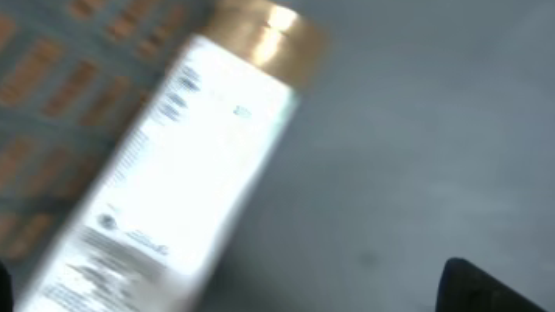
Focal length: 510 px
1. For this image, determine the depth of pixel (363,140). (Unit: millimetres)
229 millimetres from the camera.
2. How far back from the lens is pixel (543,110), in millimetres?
Pixel (543,110) sits about 221 millimetres away.
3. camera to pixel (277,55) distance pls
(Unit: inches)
I'd estimate 7.9 inches.
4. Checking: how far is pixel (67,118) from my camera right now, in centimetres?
18.1 centimetres from the camera.
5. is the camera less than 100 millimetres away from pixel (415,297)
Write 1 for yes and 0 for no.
0
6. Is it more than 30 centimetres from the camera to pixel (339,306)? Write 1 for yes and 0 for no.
0
